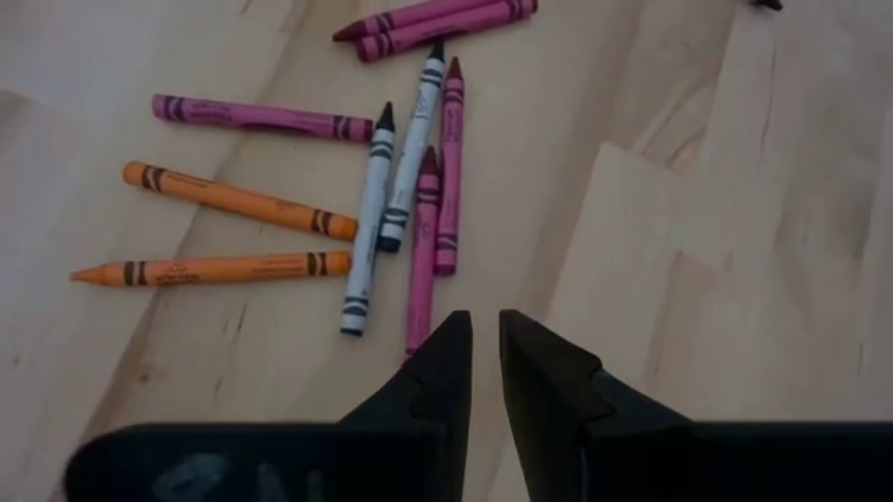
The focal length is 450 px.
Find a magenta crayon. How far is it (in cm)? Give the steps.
Position in the image: (175, 109)
Endpoints: (153, 106), (372, 131)
Apparent span = sqrt((372 - 153)**2 + (131 - 106)**2) = 220 px
Real span ~ 8.0 cm
Depth = focal length * real span / apparent span = 450 * 8.0 / 220 = 16.4 cm
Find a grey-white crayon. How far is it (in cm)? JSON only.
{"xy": [433, 75], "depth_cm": 18.4}
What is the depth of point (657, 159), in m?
0.201
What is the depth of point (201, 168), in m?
0.168
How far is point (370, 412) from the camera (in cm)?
6.0
